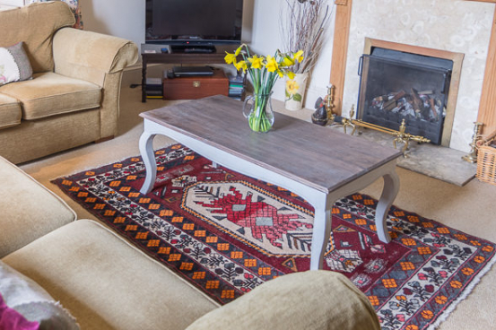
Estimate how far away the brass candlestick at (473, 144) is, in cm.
360.9
